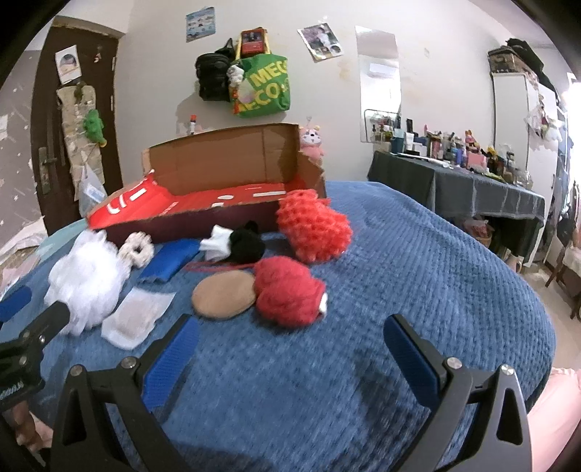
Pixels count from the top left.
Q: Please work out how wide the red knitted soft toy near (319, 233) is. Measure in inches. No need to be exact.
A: 2 in
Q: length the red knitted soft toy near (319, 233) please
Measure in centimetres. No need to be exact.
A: 8 cm
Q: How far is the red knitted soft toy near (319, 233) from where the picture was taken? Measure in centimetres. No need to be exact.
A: 19 cm
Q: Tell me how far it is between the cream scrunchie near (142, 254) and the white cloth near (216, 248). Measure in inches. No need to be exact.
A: 4 in
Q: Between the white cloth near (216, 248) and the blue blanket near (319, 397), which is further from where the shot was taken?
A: the white cloth
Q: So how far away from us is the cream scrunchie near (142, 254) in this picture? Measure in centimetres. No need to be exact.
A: 21 cm
